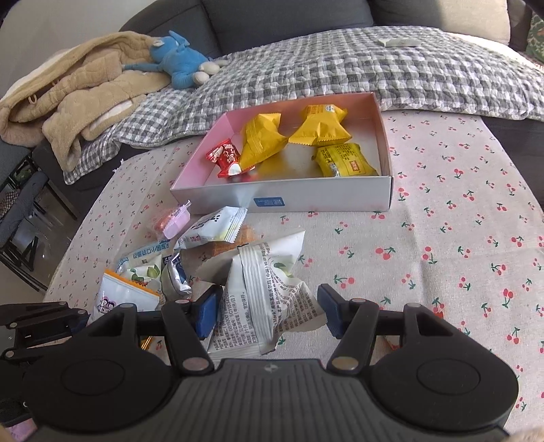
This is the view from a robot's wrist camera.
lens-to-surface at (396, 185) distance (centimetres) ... 25
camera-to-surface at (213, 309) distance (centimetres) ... 11
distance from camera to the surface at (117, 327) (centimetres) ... 8
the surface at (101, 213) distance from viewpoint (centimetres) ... 44
